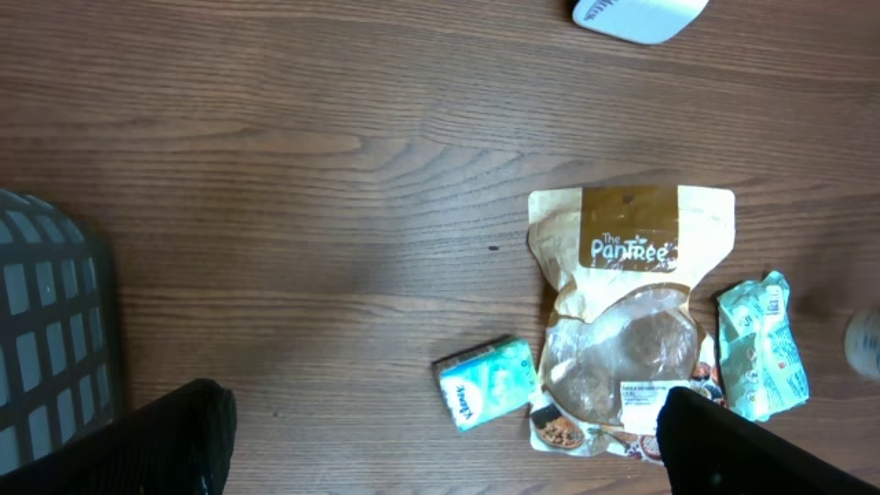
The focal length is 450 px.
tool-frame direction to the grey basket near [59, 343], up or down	down
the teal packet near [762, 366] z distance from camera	0.390 meters
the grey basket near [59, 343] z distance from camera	0.236 meters
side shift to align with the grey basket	0.204 meters to the left
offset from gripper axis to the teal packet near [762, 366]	0.282 meters to the right; 0.193 meters down
